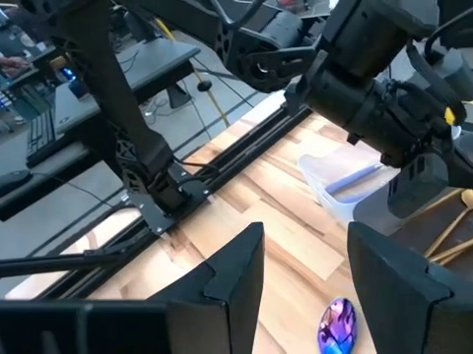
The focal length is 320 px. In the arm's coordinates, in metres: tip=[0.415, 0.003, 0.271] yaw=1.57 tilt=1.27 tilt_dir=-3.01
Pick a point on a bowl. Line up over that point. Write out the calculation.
Bowl: pixel (337, 175)
Spot straight below the gripper: below the image
Error right in the image: about -0.018 m
Error up in the image: about 0.354 m
Image right, in the arm's axes = (cos(yaw), sin(yaw)) = (cos(1.57), sin(1.57)) = (0.001, 1.000)
Image up, in the arm's axes = (-sin(yaw), cos(yaw)) = (-1.000, 0.001)
Move = error right * image right + error up * image up = -0.018 * (0.001, 1.000) + 0.354 * (-1.000, 0.001) = (-0.354, -0.018) m
New position = tip + move = (0.415, 0.003) + (-0.354, -0.018) = (0.061, -0.015) m
Length of the move = sqrt((-0.354)^2 + (-0.018)^2) = 0.354 m
Lined up before the move (within 0.02 m)? 0.354 >= 0.02, so no
